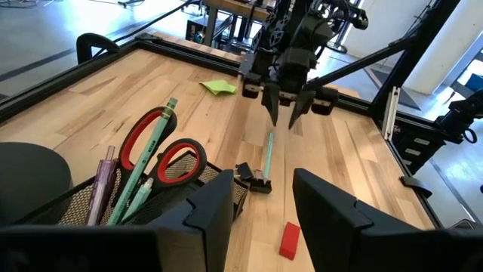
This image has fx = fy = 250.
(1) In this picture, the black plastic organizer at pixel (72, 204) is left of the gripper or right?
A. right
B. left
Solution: B
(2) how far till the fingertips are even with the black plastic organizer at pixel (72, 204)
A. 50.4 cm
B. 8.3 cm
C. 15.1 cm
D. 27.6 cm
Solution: B
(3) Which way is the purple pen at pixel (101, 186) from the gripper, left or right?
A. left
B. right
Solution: A
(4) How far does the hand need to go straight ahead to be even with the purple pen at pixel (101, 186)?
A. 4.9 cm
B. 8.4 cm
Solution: B
